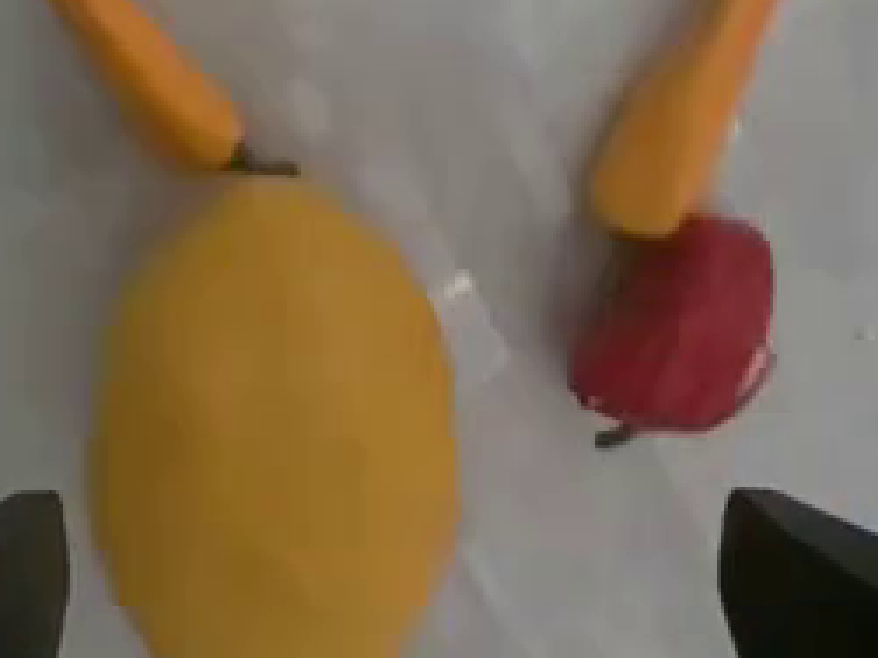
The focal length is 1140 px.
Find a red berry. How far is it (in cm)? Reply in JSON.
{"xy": [673, 330], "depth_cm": 18.0}
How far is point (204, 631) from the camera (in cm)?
15.5
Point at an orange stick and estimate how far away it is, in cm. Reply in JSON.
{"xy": [120, 12], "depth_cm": 16.2}
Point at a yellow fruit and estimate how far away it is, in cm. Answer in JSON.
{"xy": [278, 442], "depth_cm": 14.6}
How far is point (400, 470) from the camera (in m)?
0.152
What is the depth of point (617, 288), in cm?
19.2
